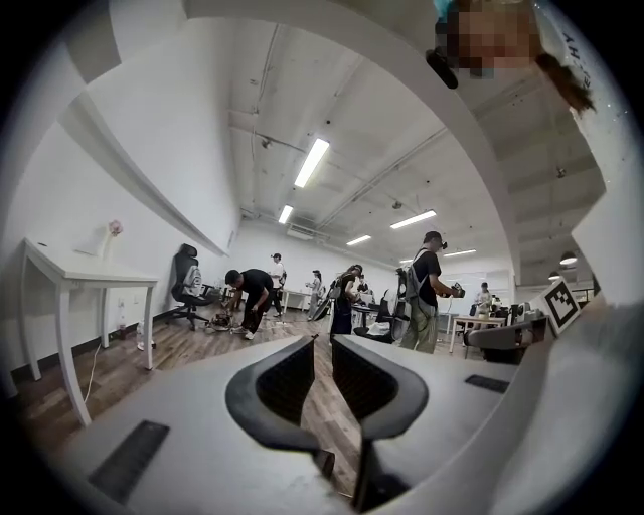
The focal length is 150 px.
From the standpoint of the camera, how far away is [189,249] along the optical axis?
2079 mm

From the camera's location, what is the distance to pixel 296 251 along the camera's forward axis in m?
5.893

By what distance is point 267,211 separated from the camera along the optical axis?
518.8 cm

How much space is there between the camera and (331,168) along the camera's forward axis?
9.891 feet

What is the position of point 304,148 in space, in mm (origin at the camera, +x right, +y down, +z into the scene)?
(-346, -2082, 2524)

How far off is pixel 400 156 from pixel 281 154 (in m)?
2.344

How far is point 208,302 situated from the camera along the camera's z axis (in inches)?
77.73

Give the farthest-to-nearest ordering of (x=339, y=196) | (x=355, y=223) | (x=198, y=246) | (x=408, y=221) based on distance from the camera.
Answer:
(x=355, y=223) > (x=339, y=196) > (x=408, y=221) > (x=198, y=246)

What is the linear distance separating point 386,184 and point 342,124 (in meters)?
1.833

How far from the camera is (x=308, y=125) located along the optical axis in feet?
6.654

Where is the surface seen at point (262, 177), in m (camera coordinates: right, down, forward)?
(-1.525, -2.018, 3.431)

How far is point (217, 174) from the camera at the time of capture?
2.241m

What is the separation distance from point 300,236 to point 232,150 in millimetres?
3874

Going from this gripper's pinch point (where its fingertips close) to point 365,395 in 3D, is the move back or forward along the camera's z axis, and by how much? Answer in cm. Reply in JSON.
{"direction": "back", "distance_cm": 4.5}

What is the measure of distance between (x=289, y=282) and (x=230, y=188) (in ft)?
11.988

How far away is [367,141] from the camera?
7.295 feet

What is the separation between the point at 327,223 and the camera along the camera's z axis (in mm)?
5353

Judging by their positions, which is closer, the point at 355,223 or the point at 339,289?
the point at 339,289

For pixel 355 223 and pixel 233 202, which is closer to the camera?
pixel 233 202

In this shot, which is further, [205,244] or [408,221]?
[408,221]

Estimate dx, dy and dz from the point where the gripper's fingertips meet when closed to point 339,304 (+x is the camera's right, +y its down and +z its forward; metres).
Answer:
(0.267, 0.709, 2.268)

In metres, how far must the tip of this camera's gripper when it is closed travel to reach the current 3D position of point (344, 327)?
2.466

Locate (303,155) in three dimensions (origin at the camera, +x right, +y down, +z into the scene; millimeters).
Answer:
(-384, -2048, 2700)

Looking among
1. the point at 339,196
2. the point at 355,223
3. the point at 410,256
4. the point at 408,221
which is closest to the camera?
the point at 408,221

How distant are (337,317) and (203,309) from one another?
2809 mm

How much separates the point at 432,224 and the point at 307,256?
4720 mm

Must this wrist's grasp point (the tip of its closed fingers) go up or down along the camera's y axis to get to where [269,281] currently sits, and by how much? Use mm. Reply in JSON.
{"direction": "down", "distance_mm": 322}
